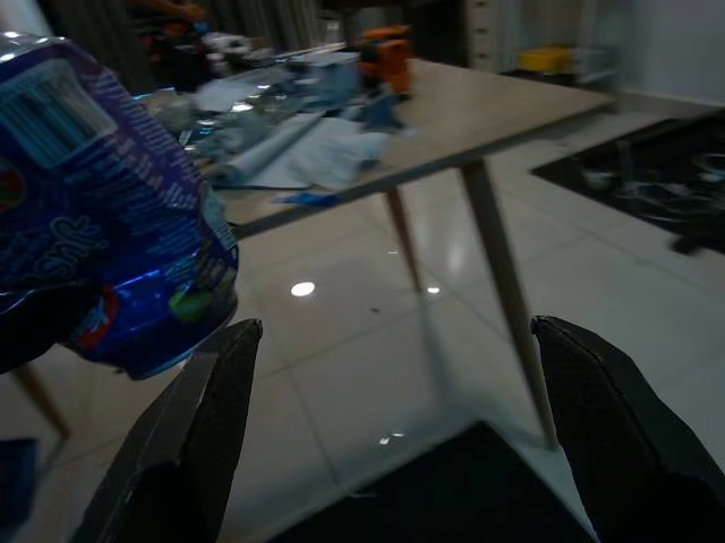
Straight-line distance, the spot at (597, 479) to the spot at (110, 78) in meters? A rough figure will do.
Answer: 0.18
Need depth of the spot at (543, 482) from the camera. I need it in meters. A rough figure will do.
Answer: 0.83
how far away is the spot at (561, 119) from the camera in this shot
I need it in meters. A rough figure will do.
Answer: 0.53
